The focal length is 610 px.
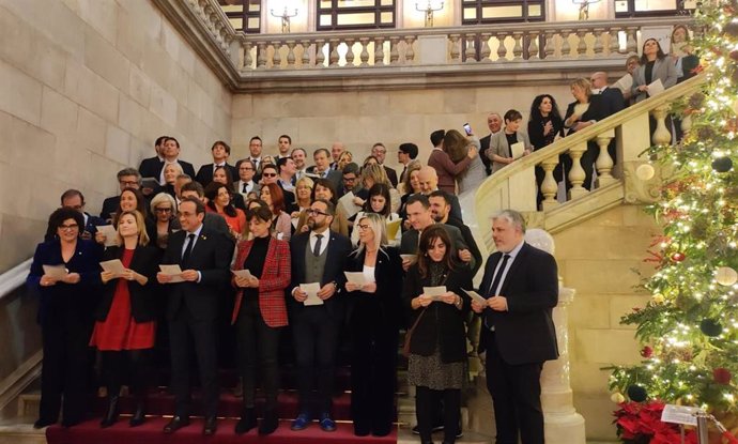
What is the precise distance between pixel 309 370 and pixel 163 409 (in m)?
1.31

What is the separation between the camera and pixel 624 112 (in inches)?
237

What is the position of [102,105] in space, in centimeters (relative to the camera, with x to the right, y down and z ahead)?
(-310, -135, 703)

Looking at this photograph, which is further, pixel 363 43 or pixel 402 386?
pixel 363 43

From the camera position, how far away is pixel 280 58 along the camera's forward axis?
11.5 m

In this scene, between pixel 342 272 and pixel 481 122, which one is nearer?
pixel 342 272

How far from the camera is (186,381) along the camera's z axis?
14.3ft

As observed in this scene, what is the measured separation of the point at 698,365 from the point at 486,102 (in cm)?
751

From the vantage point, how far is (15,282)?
16.2 ft

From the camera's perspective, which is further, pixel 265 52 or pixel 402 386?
pixel 265 52

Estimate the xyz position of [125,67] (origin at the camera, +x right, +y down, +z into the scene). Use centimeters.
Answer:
(-305, -193, 760)

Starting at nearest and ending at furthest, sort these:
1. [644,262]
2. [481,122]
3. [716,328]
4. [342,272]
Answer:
[716,328] → [342,272] → [644,262] → [481,122]

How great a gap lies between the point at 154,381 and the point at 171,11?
576cm

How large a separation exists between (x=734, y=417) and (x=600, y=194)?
8.22ft

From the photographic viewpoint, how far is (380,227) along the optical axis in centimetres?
441

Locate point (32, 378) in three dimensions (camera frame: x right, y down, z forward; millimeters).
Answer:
(-2820, 1309, 5078)

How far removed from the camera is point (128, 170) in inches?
229

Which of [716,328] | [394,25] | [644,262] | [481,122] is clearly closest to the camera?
[716,328]

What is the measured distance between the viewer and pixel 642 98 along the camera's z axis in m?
7.24

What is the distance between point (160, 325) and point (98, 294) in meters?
0.55

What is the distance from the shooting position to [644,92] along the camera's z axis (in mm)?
7172

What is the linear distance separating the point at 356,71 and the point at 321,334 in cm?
751

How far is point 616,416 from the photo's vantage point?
516 centimetres
